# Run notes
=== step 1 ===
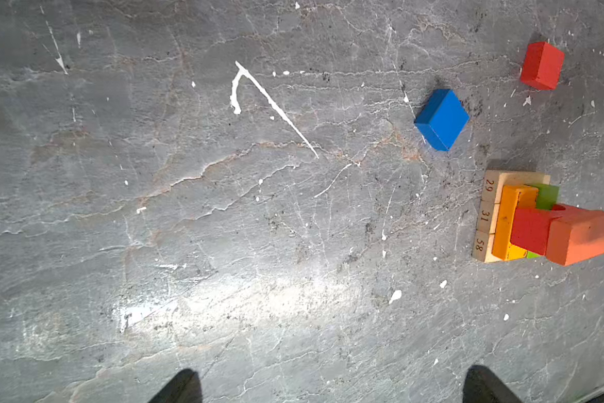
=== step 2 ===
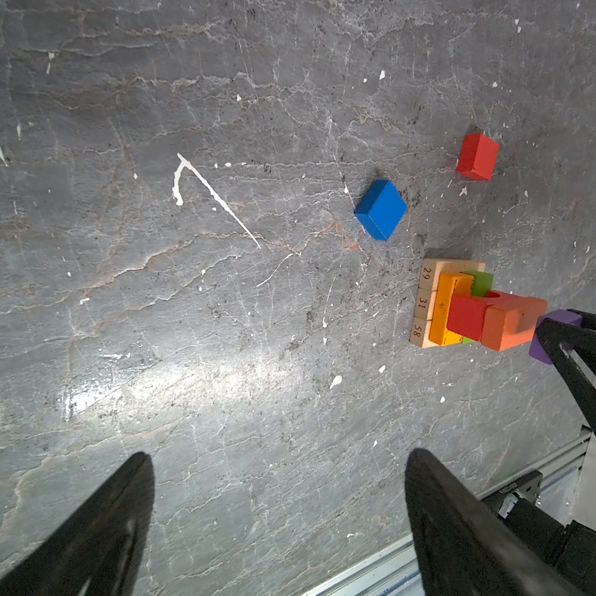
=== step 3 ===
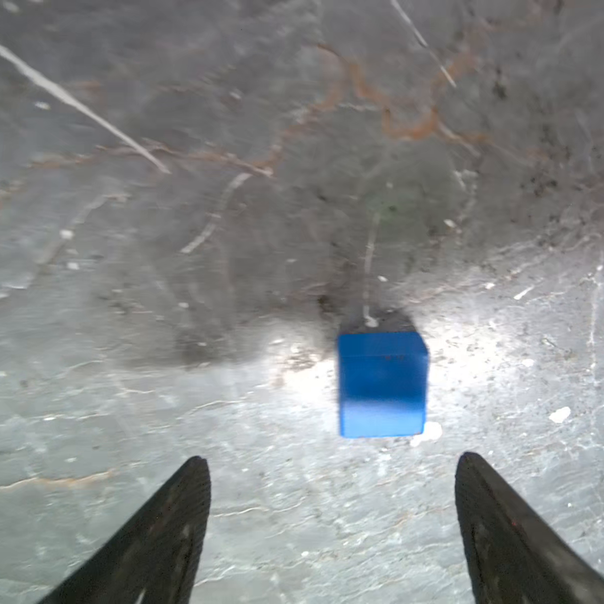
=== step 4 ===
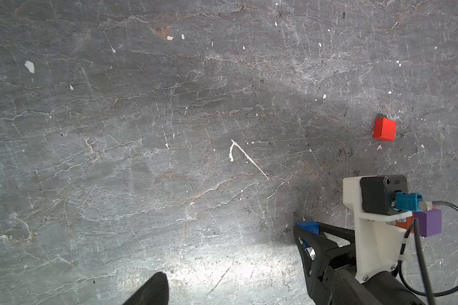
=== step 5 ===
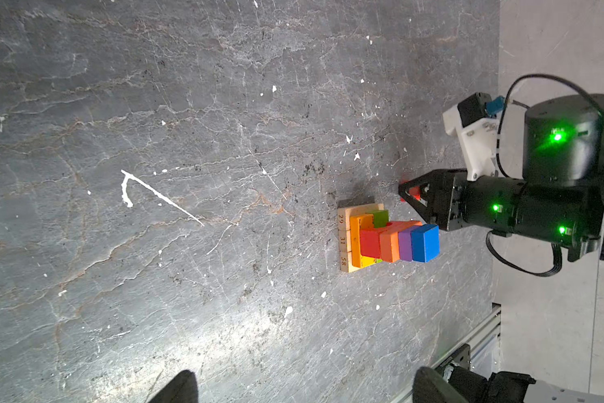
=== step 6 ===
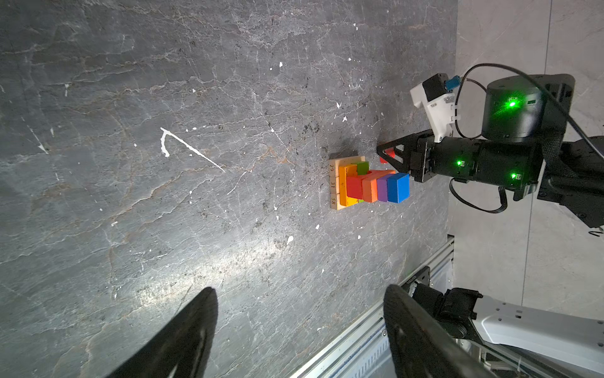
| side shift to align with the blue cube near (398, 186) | 0.125 m right |
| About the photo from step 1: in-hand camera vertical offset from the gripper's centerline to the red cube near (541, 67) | 0.046 m up |
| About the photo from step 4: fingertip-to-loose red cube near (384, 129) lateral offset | 0.217 m right |
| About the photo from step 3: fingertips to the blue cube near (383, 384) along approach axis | 0.023 m |
